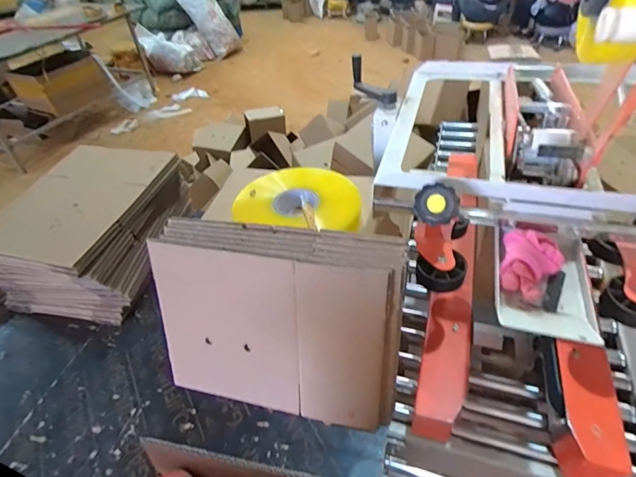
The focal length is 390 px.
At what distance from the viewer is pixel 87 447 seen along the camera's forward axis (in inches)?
29.34

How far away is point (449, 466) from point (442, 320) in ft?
0.845

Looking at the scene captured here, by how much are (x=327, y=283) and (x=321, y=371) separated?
0.195 meters

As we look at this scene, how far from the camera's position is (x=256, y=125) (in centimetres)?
265.9

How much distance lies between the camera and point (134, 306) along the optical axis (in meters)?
0.962

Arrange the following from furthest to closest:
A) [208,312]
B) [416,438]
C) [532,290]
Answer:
[208,312] → [416,438] → [532,290]

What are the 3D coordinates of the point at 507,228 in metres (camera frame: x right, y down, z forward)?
(0.309, -0.017, 0.639)

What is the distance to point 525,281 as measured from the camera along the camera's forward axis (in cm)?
56.0

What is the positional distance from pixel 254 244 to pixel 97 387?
20.46 inches

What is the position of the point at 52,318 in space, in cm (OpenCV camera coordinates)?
(-69.7, 20.9, 102.0)

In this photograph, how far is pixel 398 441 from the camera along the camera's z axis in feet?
2.357

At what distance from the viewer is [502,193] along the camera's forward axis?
0.639 metres

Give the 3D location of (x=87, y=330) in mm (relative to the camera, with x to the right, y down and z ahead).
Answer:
(-561, 224, 949)

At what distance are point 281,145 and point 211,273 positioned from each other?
1.506 metres

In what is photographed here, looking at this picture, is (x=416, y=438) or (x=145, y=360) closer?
(x=416, y=438)

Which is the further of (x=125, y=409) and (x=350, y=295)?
(x=125, y=409)

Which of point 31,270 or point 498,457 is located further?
point 31,270

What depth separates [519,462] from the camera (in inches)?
26.92

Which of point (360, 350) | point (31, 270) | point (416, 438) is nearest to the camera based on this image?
point (360, 350)

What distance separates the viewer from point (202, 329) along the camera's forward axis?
828 millimetres

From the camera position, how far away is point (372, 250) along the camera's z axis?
23.09 inches

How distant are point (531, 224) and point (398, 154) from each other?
270 millimetres

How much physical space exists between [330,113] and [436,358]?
2.246 m
